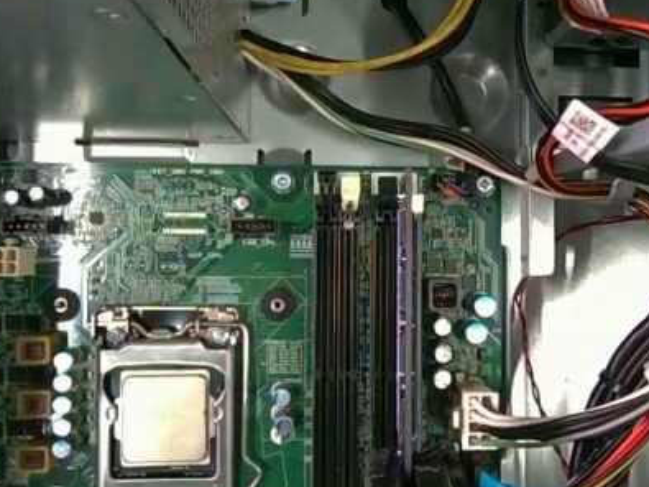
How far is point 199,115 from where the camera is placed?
0.189 m

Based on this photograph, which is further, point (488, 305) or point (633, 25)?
point (488, 305)

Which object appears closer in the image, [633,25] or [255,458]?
[633,25]

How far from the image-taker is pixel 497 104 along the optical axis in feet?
0.804

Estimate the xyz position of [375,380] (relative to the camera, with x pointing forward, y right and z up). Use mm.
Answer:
(229, 18, -48)

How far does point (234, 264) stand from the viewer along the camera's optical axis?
0.769 ft

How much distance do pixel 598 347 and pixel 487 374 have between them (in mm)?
54

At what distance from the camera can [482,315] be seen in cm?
22.6

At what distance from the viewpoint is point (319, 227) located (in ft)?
0.752

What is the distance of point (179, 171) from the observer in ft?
0.768

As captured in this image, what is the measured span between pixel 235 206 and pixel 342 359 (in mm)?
64

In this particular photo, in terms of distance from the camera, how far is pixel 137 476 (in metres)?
0.230

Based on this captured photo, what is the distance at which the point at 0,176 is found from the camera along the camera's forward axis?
0.766 ft

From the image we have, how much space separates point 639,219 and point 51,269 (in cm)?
22.1

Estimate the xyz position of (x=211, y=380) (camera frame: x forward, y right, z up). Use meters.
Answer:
(0.229, -0.039, -0.047)

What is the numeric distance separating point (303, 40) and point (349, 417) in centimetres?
13.9

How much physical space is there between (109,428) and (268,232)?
0.086 m

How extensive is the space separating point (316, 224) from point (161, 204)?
0.055 m

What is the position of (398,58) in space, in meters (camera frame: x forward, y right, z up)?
(0.195, 0.023, 0.056)

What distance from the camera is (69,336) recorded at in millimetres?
233

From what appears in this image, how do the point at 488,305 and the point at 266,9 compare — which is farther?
the point at 266,9

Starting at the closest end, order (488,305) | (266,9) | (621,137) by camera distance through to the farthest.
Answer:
(621,137) < (488,305) < (266,9)

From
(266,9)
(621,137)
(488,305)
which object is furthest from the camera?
(266,9)
